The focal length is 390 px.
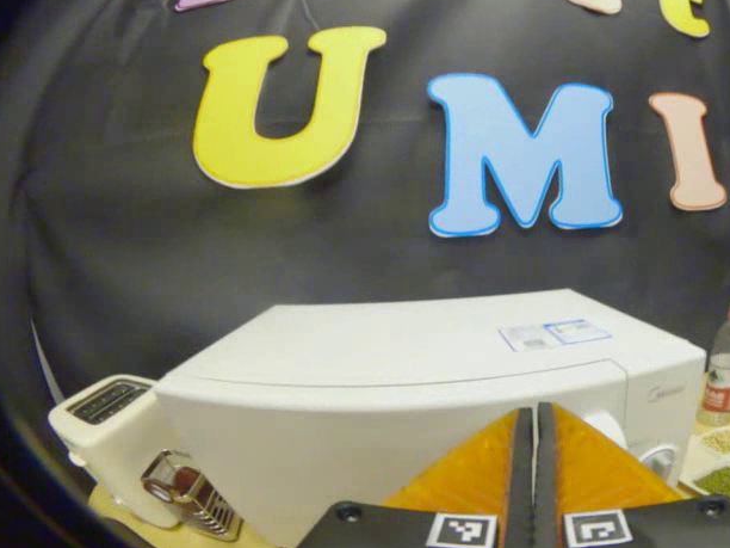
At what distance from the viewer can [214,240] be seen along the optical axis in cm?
60.2

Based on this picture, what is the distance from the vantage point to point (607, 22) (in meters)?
0.539

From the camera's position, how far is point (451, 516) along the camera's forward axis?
7.7 cm

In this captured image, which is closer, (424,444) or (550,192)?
(424,444)

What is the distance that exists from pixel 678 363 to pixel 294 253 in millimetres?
539

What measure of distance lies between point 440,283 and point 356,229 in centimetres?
16.9

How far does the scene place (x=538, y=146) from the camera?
0.581m

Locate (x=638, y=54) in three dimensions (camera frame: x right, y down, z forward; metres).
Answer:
(0.550, -0.561, 0.543)

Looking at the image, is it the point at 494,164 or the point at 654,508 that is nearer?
the point at 654,508

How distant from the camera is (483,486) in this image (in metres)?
0.094

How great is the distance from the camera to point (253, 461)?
252 mm

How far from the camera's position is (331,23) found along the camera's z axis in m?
0.577

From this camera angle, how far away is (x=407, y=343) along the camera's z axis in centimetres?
34.2

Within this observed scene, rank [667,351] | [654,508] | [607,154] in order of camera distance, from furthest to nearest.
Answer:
1. [607,154]
2. [667,351]
3. [654,508]

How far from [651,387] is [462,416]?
0.139m

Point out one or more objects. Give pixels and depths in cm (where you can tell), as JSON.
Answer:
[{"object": "white toaster", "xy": [106, 425]}, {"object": "small metal rack", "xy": [189, 496]}, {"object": "white microwave", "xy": [430, 383], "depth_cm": 24.9}]

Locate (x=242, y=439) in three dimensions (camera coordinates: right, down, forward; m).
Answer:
(-0.104, 0.134, 0.249)

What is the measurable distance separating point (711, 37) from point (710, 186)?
557 millimetres
